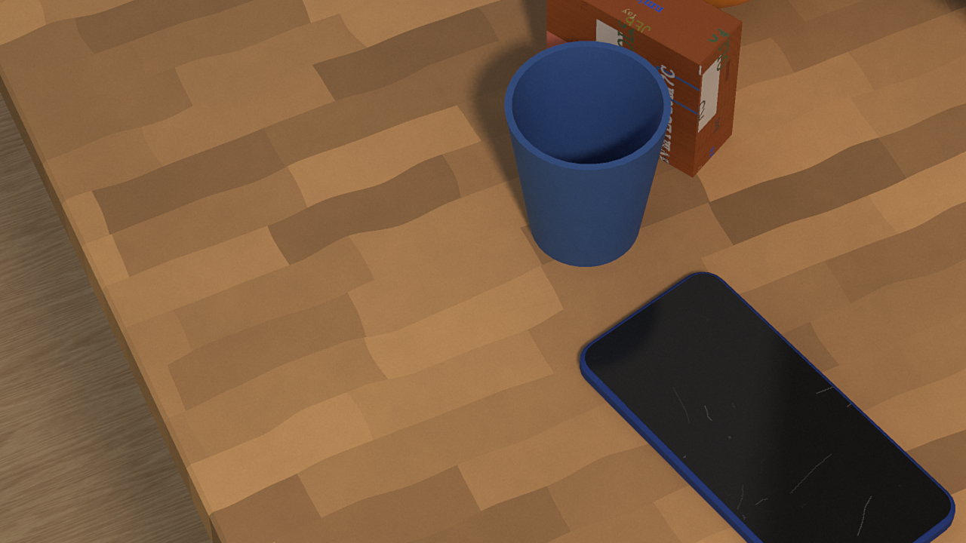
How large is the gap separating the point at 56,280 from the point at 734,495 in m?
1.30

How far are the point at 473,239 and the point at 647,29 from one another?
117mm

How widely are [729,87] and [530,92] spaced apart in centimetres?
9.2

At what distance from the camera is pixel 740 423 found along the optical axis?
1.08 m

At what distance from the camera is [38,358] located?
7.321 ft

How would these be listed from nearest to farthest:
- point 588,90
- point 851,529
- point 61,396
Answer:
point 851,529 → point 588,90 → point 61,396

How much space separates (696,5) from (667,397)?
0.17 m

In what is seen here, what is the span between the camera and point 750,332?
3.642ft

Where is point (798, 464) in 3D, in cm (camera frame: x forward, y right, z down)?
(107.3, 12.5, 7.6)

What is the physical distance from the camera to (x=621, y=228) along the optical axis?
1121mm

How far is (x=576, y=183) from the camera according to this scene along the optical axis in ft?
3.55

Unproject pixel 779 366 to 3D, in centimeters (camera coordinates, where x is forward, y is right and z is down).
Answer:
(110.0, 12.1, 3.9)

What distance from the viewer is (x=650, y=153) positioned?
3.545 feet

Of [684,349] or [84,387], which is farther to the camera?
[84,387]

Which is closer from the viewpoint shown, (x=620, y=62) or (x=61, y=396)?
(x=620, y=62)

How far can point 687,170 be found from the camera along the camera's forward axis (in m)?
1.17

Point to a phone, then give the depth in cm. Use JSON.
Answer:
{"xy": [759, 424], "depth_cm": 108.4}

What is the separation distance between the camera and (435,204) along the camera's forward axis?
116.2cm
